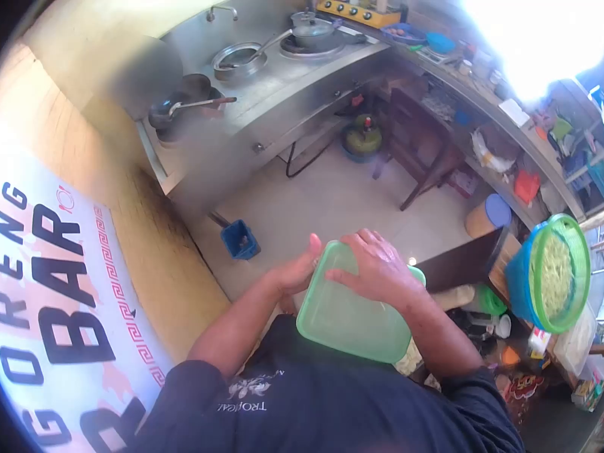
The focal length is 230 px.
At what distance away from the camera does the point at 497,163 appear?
3.113 feet

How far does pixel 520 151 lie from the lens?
0.911 meters

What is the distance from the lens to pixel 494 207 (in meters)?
1.098

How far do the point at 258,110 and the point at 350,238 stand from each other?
2.646 ft

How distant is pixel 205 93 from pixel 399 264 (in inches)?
41.59

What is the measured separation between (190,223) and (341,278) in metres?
1.016

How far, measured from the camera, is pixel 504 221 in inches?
42.54

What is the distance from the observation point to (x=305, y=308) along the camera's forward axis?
359 millimetres

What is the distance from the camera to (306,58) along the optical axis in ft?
3.385

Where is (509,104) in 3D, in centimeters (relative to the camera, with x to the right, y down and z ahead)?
(107.4, -65.8, 73.2)

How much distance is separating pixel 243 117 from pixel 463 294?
106.3 centimetres

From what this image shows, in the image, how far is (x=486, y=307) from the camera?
0.494 m

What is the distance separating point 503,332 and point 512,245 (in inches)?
11.83

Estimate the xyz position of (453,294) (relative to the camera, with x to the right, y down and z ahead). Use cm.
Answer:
(45.8, 21.2, 58.1)

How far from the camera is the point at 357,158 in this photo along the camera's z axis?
61.21 inches

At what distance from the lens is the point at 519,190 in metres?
0.977

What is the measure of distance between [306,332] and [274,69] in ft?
4.078

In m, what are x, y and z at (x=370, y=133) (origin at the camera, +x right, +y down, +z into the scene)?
(0.439, -0.611, 1.405)
